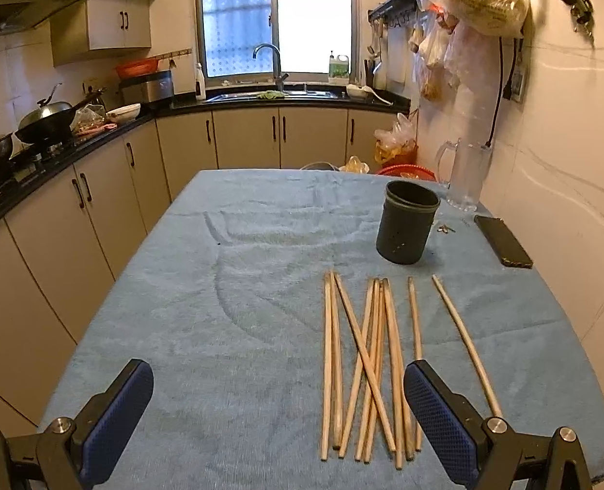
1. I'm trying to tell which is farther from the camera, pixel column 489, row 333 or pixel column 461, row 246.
pixel column 461, row 246
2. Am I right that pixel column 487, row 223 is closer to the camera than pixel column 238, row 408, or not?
no
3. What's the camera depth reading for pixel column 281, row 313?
33 cm
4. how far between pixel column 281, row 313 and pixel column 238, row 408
13 cm
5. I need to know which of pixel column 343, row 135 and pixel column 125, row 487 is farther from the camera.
pixel column 343, row 135
